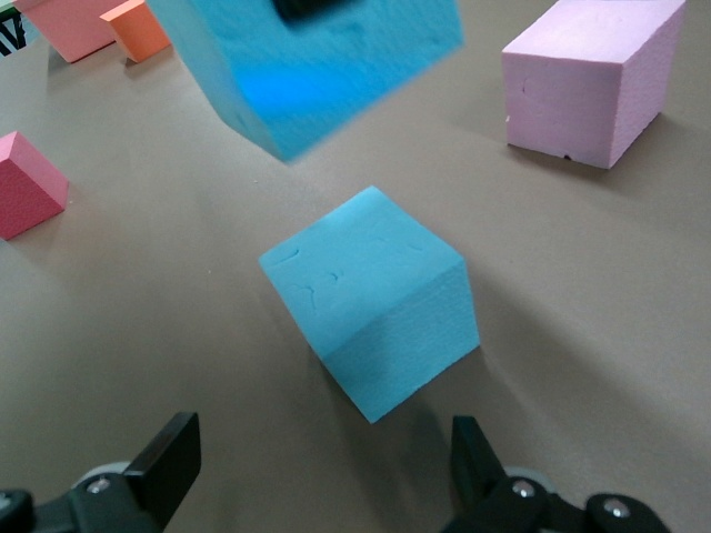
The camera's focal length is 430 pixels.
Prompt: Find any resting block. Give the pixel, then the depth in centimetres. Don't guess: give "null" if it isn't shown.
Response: (372,300), 15cm

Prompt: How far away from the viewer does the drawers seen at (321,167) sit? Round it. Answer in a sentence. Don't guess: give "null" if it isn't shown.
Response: null

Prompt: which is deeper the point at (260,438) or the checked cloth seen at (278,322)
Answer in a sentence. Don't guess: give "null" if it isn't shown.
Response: null

